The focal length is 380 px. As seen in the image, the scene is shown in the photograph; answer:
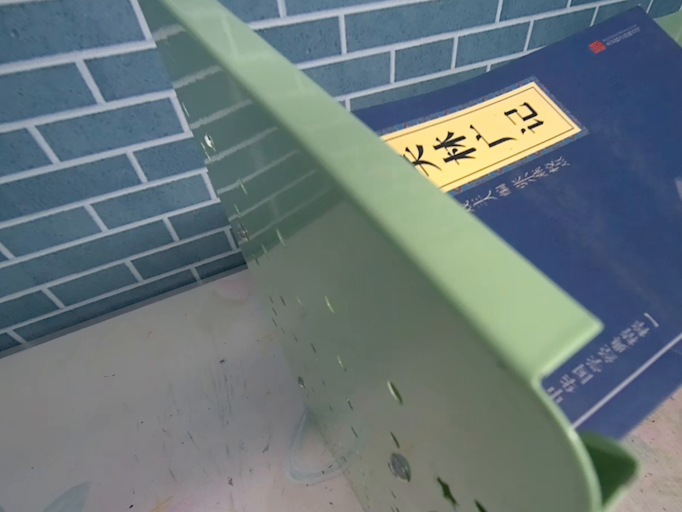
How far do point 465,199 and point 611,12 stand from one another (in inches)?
25.29

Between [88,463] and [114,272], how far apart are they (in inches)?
8.36

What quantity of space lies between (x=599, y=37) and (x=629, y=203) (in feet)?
0.355

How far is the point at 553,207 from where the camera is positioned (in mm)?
142

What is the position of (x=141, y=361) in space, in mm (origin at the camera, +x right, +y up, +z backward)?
(-231, -119, -476)

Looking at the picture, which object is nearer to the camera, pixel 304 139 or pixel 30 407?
pixel 304 139

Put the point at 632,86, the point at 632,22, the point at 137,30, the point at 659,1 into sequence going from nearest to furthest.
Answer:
1. the point at 632,86
2. the point at 632,22
3. the point at 137,30
4. the point at 659,1

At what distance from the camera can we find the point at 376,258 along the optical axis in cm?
6.4

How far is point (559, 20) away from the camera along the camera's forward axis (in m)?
0.548

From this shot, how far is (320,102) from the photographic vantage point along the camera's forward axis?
3.09 inches

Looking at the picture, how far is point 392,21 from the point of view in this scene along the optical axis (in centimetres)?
47.0

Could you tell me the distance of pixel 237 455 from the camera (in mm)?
387

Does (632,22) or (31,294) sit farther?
(31,294)

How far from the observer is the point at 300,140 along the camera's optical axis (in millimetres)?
74

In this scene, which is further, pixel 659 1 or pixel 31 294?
pixel 659 1

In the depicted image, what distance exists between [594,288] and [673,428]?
0.393 metres

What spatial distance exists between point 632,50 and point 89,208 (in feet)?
1.643

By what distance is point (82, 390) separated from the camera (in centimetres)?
45.9

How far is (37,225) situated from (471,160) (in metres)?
0.471

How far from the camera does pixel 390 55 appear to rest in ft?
1.619

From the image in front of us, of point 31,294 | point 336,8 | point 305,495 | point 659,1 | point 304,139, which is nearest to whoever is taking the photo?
point 304,139

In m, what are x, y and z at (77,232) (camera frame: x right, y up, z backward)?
(-0.285, 0.019, -0.475)

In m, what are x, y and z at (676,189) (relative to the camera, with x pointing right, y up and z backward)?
(0.135, 0.025, -0.140)
